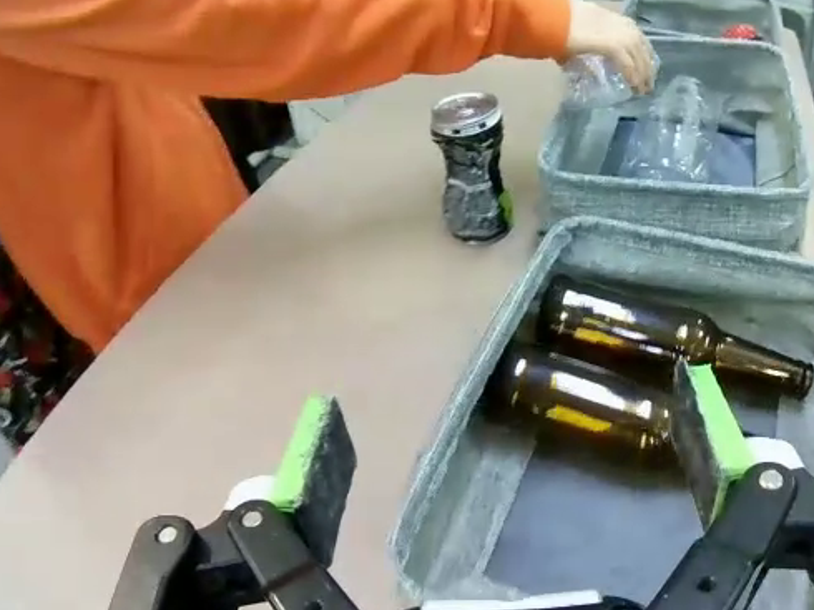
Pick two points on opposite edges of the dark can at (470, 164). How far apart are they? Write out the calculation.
Actual span ≈ 13.0 cm
Edge pixels: (463, 93), (479, 242)
Apparent span = √((479 - 463)² + (242 - 93)²) = 150 px
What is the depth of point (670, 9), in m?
0.90
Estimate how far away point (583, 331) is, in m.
0.39
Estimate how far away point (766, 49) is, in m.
0.58
